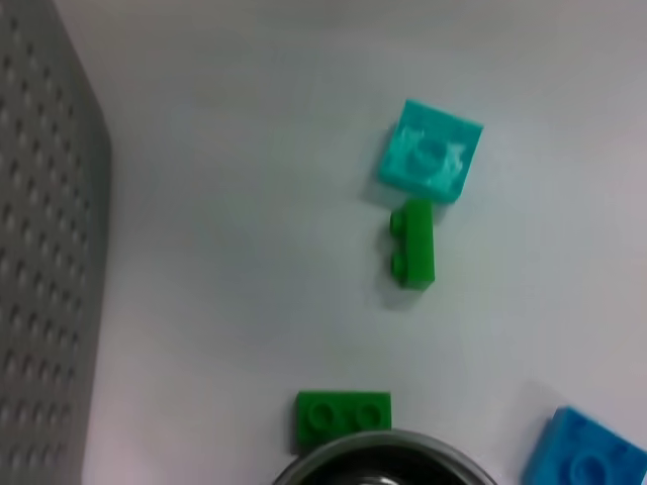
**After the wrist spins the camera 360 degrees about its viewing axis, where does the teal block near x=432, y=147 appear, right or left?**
Right.

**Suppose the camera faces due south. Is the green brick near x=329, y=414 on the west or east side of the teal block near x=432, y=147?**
East.

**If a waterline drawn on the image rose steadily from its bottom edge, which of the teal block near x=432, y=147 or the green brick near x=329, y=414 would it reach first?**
The green brick.

